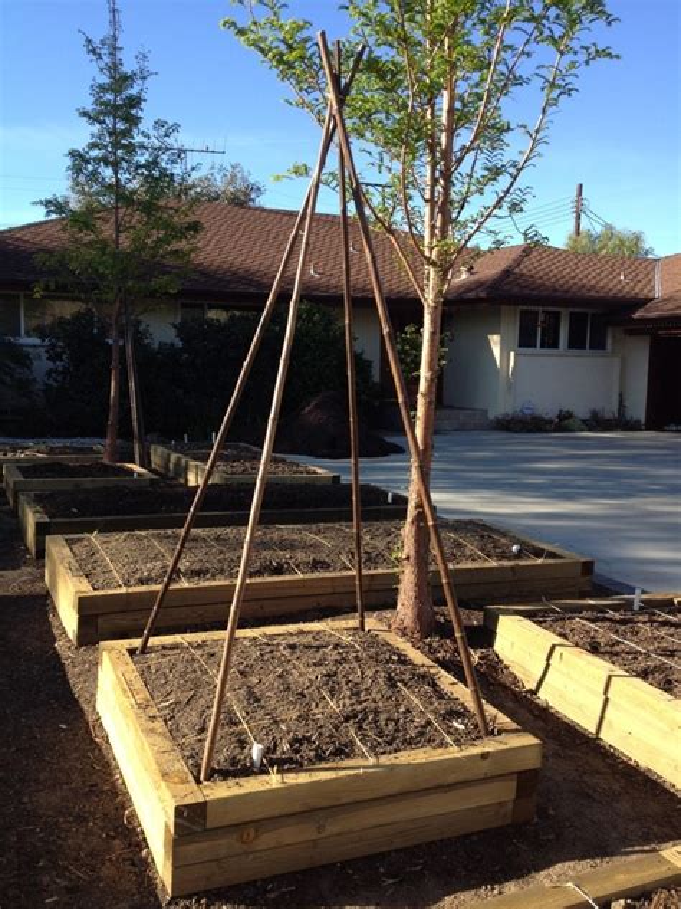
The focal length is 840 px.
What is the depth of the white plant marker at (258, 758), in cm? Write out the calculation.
Opposite edges: (257, 741), (257, 771)
Real span parallel to the image plane ~ 9.3 cm
Span in pixels = 771 - 741 = 30 px
Distance = focal length * real span / span in pixels = 840 * 9.3 / 30 = 260.4 cm
